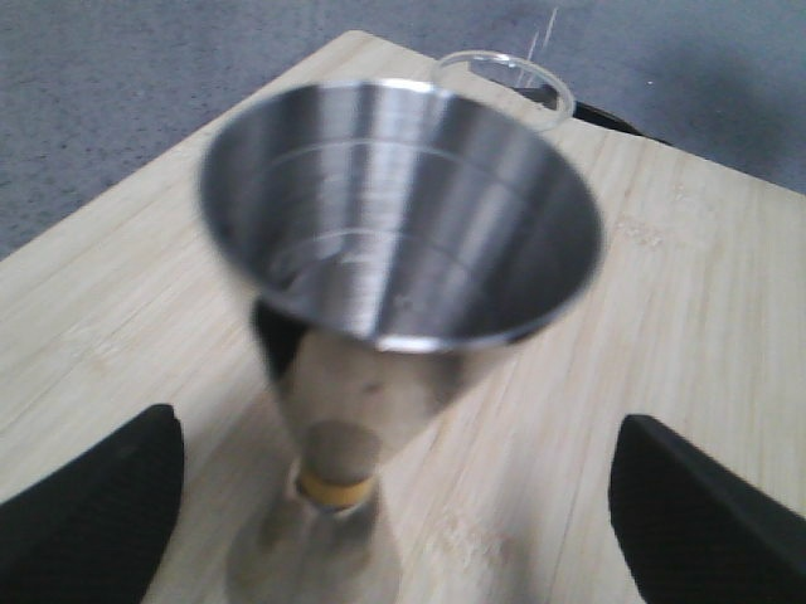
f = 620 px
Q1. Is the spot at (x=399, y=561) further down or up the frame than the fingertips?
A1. down

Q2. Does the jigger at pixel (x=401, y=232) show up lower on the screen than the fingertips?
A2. no

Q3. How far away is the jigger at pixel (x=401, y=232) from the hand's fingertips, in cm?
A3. 4.6

